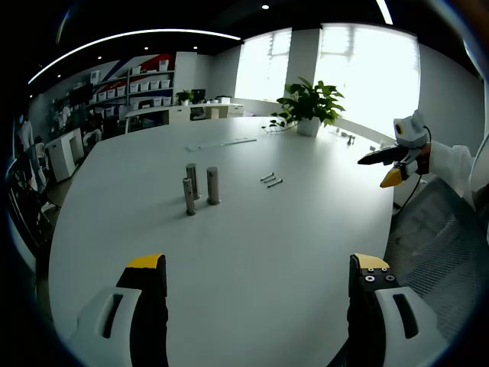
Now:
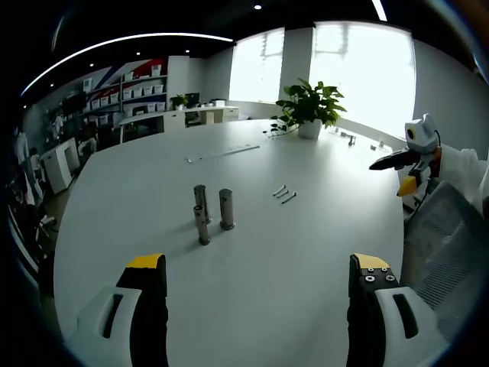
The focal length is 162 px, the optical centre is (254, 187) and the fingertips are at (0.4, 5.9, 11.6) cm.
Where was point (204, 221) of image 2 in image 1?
[191, 192]
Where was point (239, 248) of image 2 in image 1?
[221, 221]
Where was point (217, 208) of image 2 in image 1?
[205, 185]
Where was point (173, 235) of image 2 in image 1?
[165, 208]
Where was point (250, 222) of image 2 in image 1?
[236, 201]
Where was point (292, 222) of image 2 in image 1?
[274, 204]
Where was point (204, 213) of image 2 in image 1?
[192, 185]
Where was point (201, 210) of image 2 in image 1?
[189, 180]
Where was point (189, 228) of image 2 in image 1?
[178, 203]
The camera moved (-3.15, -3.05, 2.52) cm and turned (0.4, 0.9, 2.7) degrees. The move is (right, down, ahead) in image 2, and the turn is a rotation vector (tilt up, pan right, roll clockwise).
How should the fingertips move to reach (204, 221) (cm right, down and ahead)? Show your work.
Same point in image 1: (191, 192)
Lens distortion: small
Corrected for the turn = (191, 192) rotated by (-0.4, -0.9, -2.7) degrees = (188, 196)
Disparity in y = 196 - 221 = -25 px
Pixels from centre = 196 - 187 = 9 px
Depth = (focal length * move down - pixels from centre * move ahead) / disparity = (162 * (-3.05) - 9 * 2.52) / (-25) = (-494.1 - 22.68) / (-25) = -516.78 / (-25) = 20.7 cm
Right of the camera ≈ -6.8 cm
Down from the camera ≈ 4.7 cm
From the fingertips = (right, down, depth) - fingertips = (-6.8, 4.7, 20.7) - (0.4, 5.9, 11.6) = (-7.2, -1.2, 9.1) cm
Between the fingers? no
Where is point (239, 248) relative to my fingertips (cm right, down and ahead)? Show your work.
Same point in image 1: (221, 221)
Lens distortion: too large to triangulate
Depth by eye ≈ 22.1 cm
Right of the camera ≈ -2.2 cm
Down from the camera ≈ 8.9 cm
From the fingertips = (right, down, depth) - fingertips = (-2.2, 8.9, 22.1) - (0.4, 5.9, 11.6) = (-2.6, 3.0, 10.5) cm
Between the fingers? no
